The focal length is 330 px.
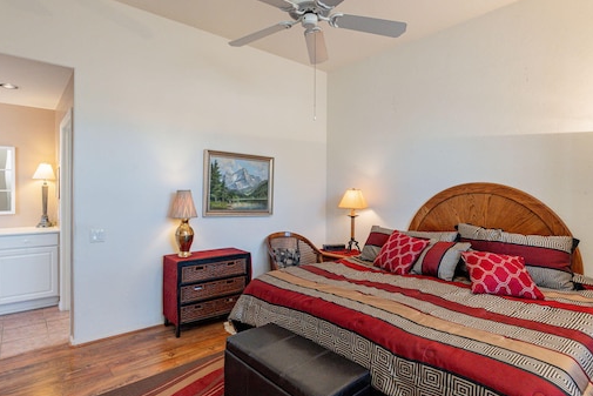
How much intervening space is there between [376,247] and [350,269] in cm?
56

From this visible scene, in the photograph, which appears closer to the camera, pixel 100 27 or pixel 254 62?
pixel 100 27

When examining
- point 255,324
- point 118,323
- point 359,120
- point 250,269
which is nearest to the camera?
point 255,324

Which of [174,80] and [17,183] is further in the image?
[17,183]

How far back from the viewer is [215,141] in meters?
3.60

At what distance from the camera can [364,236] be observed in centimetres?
430

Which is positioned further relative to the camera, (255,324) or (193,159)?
(193,159)

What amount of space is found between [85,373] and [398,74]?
412cm

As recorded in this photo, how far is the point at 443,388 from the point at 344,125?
11.4ft

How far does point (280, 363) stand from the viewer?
1.73 m

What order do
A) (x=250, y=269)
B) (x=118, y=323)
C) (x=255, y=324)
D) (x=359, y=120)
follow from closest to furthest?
(x=255, y=324), (x=118, y=323), (x=250, y=269), (x=359, y=120)

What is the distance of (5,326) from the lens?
318cm

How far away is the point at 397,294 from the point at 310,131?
2785mm

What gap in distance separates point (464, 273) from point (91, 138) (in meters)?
3.41

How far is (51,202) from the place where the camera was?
13.6ft

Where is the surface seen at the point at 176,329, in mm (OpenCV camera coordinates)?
(-1111, 1212, 3036)

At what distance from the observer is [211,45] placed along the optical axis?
139 inches

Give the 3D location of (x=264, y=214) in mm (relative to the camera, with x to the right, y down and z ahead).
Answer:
(-399, 200, 4096)

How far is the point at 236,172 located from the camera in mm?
3786

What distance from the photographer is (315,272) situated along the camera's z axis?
9.44 ft

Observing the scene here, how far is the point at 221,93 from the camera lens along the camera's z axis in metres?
3.64

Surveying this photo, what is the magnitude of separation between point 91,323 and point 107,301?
0.21 metres

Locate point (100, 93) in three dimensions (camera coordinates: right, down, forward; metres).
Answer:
(-1.74, -0.93, 2.85)
